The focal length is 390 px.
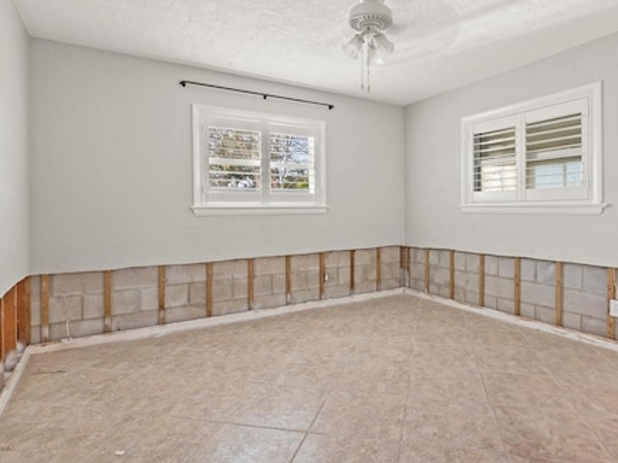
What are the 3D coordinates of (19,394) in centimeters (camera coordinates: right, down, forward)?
(-188, 107, 295)

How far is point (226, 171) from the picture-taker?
4.47 meters

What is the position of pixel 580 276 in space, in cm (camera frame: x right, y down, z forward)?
(255, 43, 334)

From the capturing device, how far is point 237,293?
4558mm

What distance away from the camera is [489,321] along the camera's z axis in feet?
13.2

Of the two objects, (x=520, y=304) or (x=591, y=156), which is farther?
(x=520, y=304)

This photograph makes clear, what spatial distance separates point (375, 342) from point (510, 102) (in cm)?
287

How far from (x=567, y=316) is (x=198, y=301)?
12.3ft

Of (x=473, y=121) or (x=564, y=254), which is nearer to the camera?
(x=564, y=254)

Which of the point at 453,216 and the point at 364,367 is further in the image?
the point at 453,216

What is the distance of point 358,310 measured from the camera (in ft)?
15.6

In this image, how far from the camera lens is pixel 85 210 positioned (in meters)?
3.89

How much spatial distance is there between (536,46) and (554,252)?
6.45 ft

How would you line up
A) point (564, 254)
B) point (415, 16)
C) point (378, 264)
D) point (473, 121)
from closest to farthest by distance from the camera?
point (415, 16)
point (564, 254)
point (473, 121)
point (378, 264)

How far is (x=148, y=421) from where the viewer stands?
2.47 metres

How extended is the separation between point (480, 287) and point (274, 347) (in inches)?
96.9

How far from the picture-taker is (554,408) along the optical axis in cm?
222

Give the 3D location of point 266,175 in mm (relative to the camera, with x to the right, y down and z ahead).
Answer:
(-470, -665, 4675)

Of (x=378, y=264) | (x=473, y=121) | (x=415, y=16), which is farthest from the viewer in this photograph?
(x=378, y=264)

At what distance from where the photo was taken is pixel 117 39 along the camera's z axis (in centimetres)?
363

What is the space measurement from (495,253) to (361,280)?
1816mm

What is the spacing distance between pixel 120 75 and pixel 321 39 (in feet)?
6.50

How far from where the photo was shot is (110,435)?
2.35 meters
